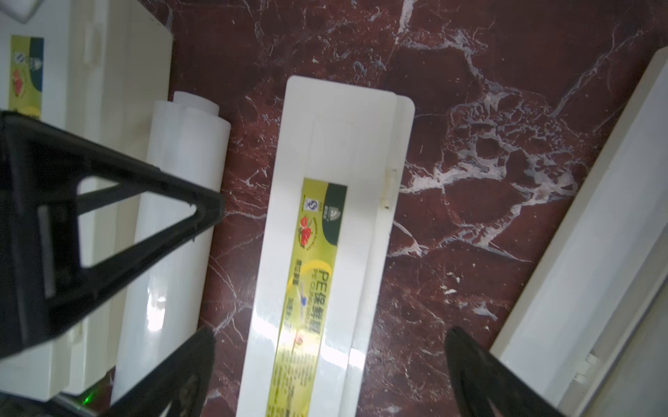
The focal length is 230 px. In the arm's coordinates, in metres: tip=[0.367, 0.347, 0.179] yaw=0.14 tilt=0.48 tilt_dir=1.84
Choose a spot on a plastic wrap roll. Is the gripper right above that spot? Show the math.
Plastic wrap roll: pixel (189, 132)
Going straight down, the gripper lands at: (336, 285)
Gap right in the picture: about -0.135 m
Gap up in the picture: about 0.113 m
Picture right, in the arm's axes = (cos(yaw), sin(yaw)) = (cos(0.14), sin(0.14)) = (0.990, 0.140)
Picture up, in the arm's axes = (-sin(yaw), cos(yaw)) = (-0.140, 0.990)
Move = gap right * picture right + gap up * picture up = -0.135 * (0.990, 0.140) + 0.113 * (-0.140, 0.990) = (-0.149, 0.093) m
Goal = tip + move = (0.367, 0.347) + (-0.149, 0.093) = (0.218, 0.440) m
Length of the move = sqrt((-0.149)^2 + 0.093^2) = 0.176 m
Lined up (within 0.02 m)? 0.176 >= 0.02, so no
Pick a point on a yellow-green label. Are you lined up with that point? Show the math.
Yellow-green label: pixel (323, 196)
Going straight down, the gripper lands at: (336, 285)
Gap right in the picture: about -0.009 m
Gap up in the picture: about 0.058 m
Picture right, in the arm's axes = (cos(yaw), sin(yaw)) = (cos(0.14), sin(0.14)) = (0.990, 0.140)
Picture up, in the arm's axes = (-sin(yaw), cos(yaw)) = (-0.140, 0.990)
Move = gap right * picture right + gap up * picture up = -0.009 * (0.990, 0.140) + 0.058 * (-0.140, 0.990) = (-0.017, 0.056) m
Goal = tip + move = (0.367, 0.347) + (-0.017, 0.056) = (0.350, 0.403) m
Length of the move = sqrt((-0.017)^2 + 0.056^2) = 0.059 m
Lined up (within 0.02 m)? 0.059 >= 0.02, so no
